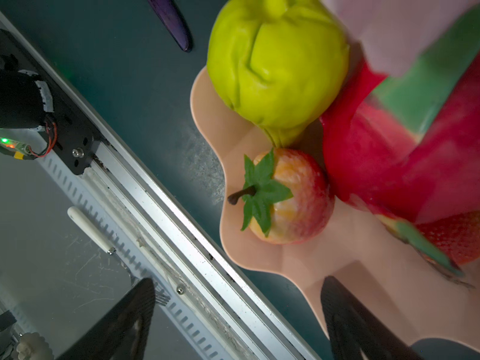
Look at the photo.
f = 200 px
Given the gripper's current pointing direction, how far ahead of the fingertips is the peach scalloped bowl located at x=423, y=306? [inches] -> Approx. 0.8 inches.
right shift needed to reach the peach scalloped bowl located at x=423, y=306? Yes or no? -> yes
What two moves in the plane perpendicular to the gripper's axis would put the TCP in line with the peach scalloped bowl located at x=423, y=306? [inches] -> Right: 5.1 inches; down: 1.9 inches.
